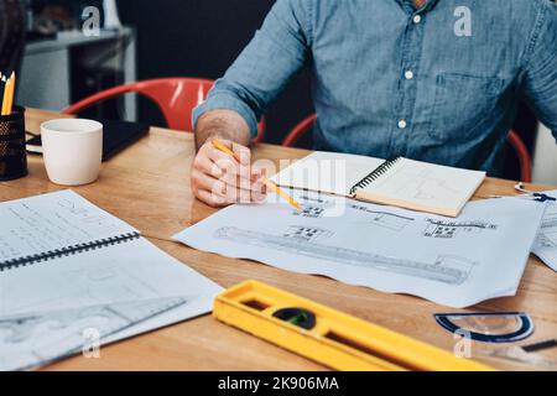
The open notebook @ (384, 182) — how long is it? A rough figure will do.
Around 0.3 meters long.
What's the camera's distance to the blueprint @ (383, 243)? A rough figure will do.
1.3 meters.
What's the depth to the open notebook @ (384, 182)? A rough figure will do.
Approximately 1.5 meters.
